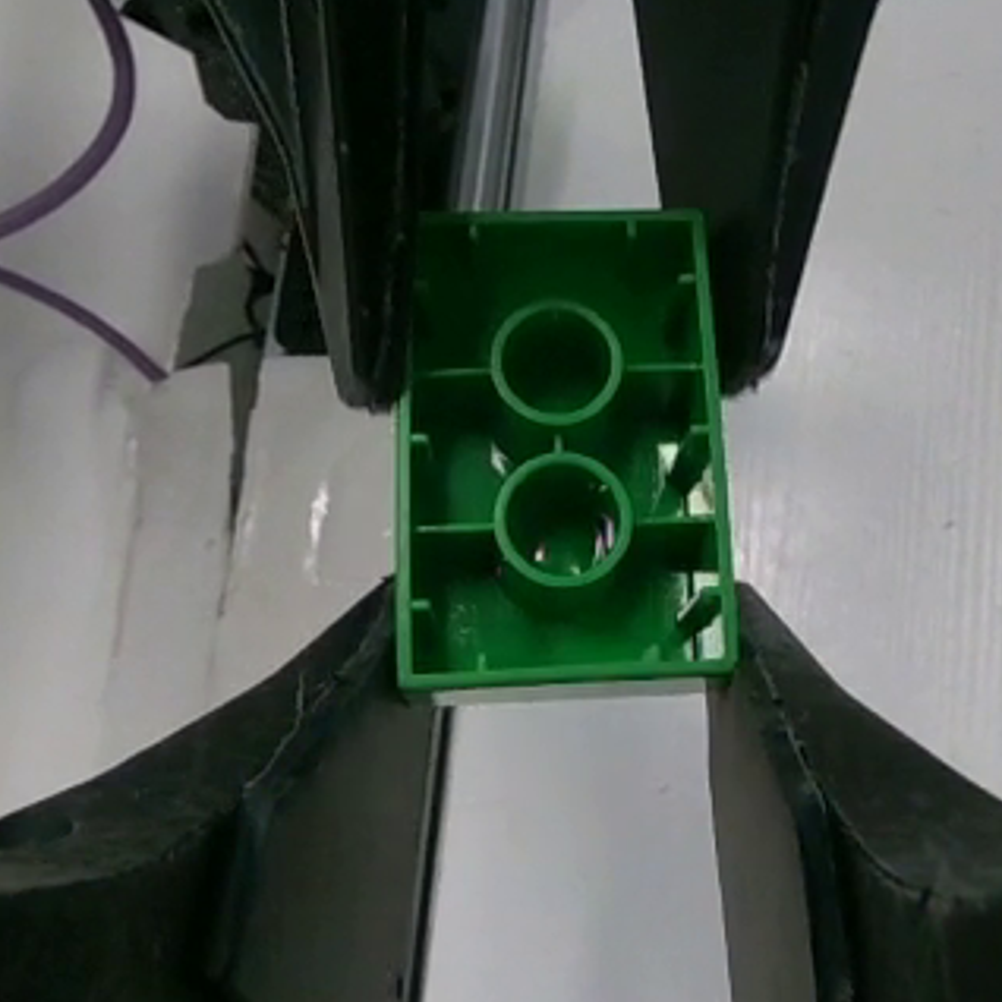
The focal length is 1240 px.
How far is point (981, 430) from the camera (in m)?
0.403
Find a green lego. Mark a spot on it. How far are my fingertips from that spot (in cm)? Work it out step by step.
Where the fingertips would meet: pixel (569, 608), depth ≈ 14.9 cm
Green lego: pixel (565, 477), depth ≈ 12.3 cm
Ahead = object depth - fingertip depth = 12.3 - 14.9 = -2.6 cm
Right of the fingertips ≈ 0.1 cm
Down from the fingertips ≈ -1.6 cm
Total distance = sqrt(ahead^2 + right^2 + down^2) = sqrt((-2.6)^2 + 0.1^2 + (-1.6)^2) = 3.1 cm
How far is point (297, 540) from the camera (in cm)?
46.9
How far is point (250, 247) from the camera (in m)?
0.531
